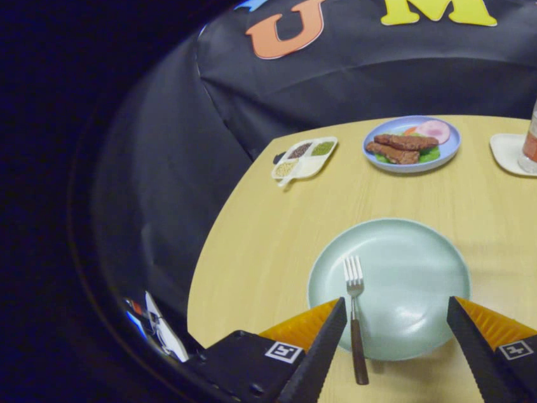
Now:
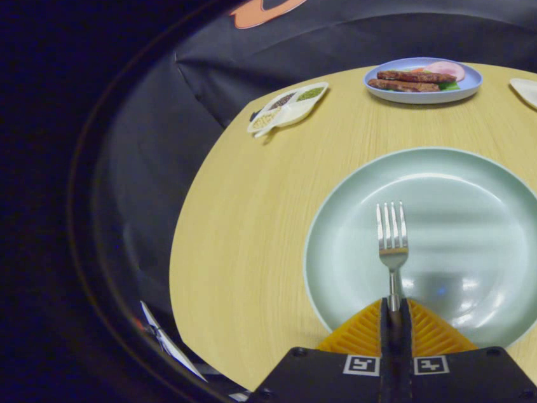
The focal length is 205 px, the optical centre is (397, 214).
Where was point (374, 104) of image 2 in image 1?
[369, 169]
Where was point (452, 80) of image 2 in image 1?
[434, 145]
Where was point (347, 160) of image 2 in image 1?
[342, 219]
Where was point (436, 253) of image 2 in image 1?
[386, 291]
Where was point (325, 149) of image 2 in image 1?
[328, 207]
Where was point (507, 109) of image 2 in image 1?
[478, 172]
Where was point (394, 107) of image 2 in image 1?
[382, 174]
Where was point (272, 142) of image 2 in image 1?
[290, 191]
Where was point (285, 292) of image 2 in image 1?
[291, 304]
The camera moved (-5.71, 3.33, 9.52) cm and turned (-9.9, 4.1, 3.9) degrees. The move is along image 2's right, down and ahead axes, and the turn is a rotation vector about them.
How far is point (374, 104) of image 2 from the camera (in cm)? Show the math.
In image 1: (369, 169)
Lens distortion: too large to triangulate
Depth ≈ 28.4 cm
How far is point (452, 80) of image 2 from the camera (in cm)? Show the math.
In image 1: (434, 145)
Lens distortion: too large to triangulate
Depth ≈ 26.2 cm
